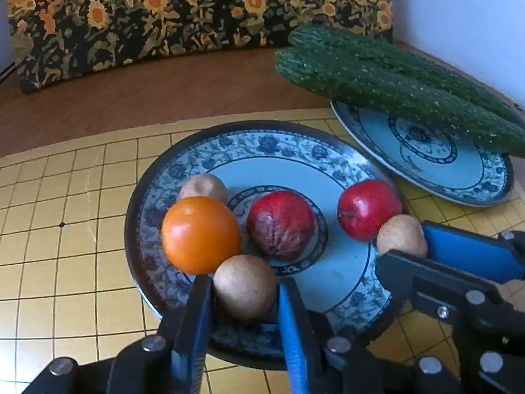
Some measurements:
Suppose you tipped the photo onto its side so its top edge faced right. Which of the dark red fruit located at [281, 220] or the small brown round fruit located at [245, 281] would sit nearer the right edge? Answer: the dark red fruit
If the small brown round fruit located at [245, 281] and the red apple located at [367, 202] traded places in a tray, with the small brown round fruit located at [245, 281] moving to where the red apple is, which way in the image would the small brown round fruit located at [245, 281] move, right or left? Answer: right
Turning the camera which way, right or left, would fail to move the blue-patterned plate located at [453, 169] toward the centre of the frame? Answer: left
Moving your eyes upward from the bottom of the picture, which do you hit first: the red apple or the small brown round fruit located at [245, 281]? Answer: the small brown round fruit
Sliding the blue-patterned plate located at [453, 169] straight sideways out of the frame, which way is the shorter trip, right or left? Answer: right
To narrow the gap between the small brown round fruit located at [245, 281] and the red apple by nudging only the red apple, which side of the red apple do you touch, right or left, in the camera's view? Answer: right
